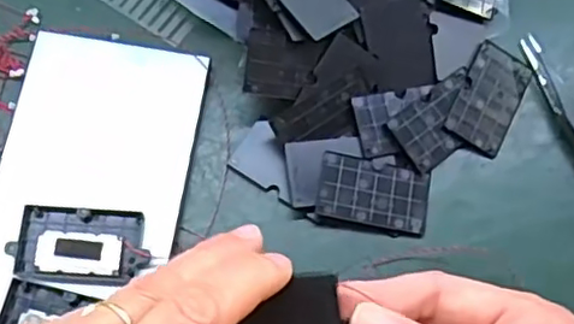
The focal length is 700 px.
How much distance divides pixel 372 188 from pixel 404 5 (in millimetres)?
87

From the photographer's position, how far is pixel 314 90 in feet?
1.013

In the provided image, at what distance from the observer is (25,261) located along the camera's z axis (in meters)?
0.288

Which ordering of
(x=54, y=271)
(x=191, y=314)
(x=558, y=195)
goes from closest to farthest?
(x=191, y=314), (x=54, y=271), (x=558, y=195)

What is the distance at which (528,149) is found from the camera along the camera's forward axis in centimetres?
32.1

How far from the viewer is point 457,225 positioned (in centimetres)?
31.1

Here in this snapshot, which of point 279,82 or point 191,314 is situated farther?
point 279,82

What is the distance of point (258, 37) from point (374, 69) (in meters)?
0.056

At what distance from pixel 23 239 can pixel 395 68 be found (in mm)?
179

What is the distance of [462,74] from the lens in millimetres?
323

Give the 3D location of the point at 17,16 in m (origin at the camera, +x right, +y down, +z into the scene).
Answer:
(-0.129, -0.070, 0.329)

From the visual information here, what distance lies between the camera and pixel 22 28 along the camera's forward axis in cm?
32.5

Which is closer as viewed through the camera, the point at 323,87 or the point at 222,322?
the point at 222,322

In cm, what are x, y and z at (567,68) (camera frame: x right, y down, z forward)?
(13.2, -4.4, 33.1)

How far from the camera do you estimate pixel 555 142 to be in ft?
1.057

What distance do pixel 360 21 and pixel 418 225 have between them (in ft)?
0.311

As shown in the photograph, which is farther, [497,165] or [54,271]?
[497,165]

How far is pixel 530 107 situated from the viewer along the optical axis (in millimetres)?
326

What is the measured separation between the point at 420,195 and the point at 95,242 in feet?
0.463

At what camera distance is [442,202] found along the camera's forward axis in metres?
0.311

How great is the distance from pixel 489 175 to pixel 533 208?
0.024 meters

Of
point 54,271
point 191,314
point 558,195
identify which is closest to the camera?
point 191,314

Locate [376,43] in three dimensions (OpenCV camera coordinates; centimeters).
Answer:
(4.1, -5.4, 31.9)
